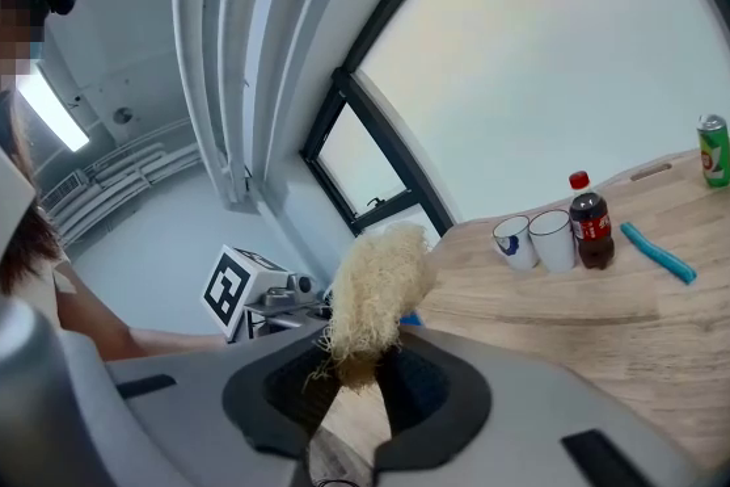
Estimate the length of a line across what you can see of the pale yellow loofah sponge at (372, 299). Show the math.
Real size ~ 3.8 cm
Edges: (336, 277), (400, 317)
Size in the image = sqrt((400 - 336)**2 + (317 - 277)**2) = 75 px
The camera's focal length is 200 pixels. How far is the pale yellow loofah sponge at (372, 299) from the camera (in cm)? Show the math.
Depth = focal length * real size / size in the image = 200 * 3.8 / 75 = 10.1 cm
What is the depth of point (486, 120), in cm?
71.3
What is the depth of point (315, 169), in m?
1.771
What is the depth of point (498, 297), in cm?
32.0
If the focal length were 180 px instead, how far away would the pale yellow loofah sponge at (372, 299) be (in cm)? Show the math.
Depth = focal length * real size / size in the image = 180 * 3.8 / 75 = 9.1 cm
